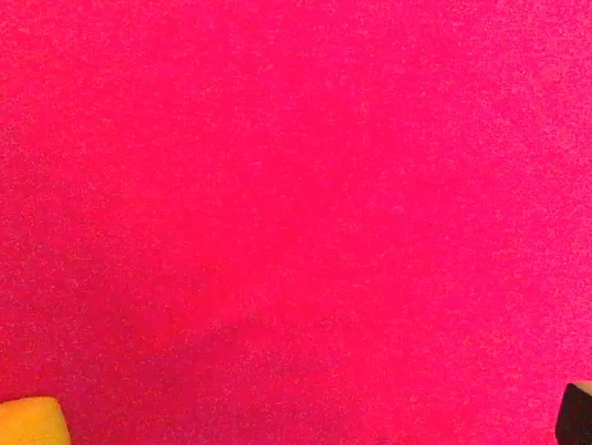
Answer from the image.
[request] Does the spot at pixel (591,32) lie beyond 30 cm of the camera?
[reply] No.
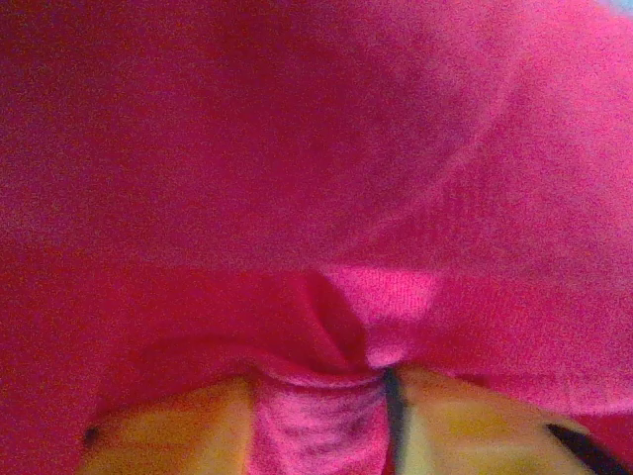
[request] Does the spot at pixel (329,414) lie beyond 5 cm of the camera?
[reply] Yes.
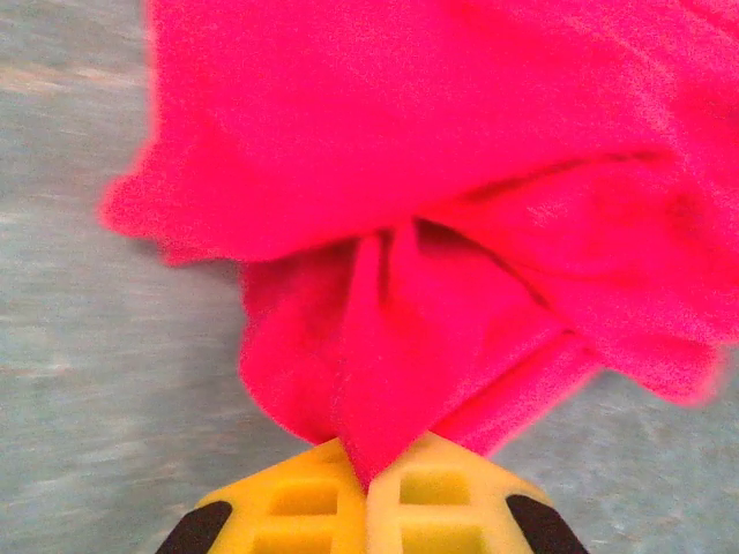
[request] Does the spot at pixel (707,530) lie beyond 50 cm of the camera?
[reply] No.
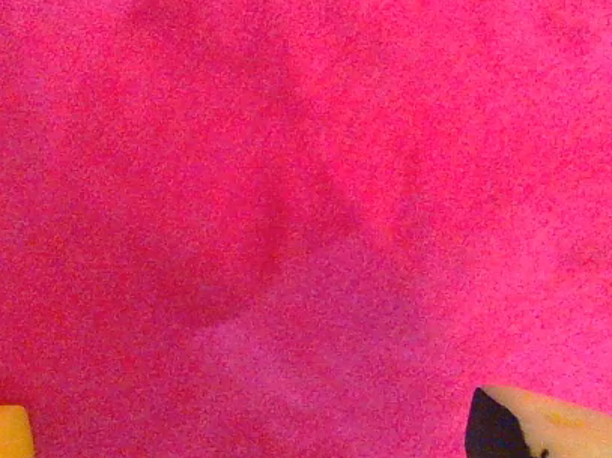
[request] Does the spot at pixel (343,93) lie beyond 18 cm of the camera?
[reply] No.
